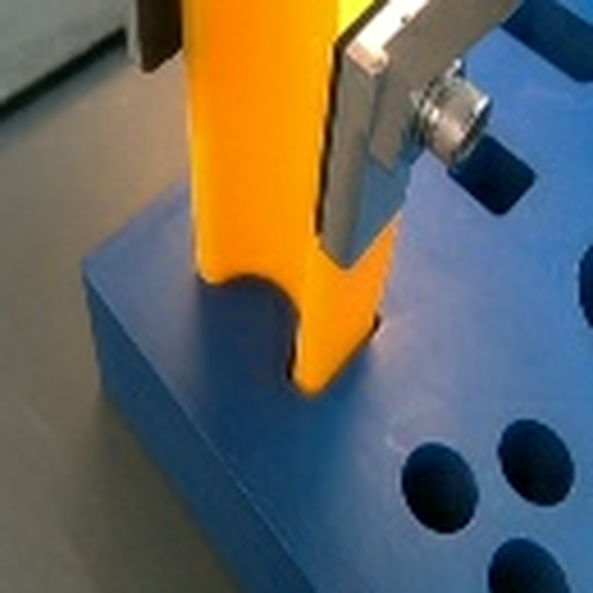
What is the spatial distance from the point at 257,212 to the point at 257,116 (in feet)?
0.087

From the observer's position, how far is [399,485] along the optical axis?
0.185m

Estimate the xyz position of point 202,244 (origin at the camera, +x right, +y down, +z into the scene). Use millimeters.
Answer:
(-27, -11, 204)

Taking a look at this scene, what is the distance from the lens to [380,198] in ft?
0.476

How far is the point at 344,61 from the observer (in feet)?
0.399

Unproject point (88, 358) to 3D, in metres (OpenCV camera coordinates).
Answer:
(-0.076, 0.017, 0.254)

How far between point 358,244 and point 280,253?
5.8 centimetres

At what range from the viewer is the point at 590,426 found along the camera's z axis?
0.649 ft

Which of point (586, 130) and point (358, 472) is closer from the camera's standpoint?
point (358, 472)

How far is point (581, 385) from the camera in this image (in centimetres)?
20.4

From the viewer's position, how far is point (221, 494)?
199 mm

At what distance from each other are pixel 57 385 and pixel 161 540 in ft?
0.193

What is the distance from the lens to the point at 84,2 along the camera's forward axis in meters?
0.322

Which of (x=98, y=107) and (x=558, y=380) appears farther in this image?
(x=98, y=107)

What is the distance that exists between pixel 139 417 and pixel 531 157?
0.479 feet

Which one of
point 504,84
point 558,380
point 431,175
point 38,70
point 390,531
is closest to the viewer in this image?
point 390,531

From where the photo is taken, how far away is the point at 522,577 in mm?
189

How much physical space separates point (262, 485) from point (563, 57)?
0.199 metres

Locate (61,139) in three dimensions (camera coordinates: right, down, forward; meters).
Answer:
(-0.104, -0.052, 0.304)

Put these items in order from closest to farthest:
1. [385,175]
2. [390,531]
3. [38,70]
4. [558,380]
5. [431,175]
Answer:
[385,175], [390,531], [558,380], [431,175], [38,70]

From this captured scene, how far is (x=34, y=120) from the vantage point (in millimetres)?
309

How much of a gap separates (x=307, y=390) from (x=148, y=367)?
46mm
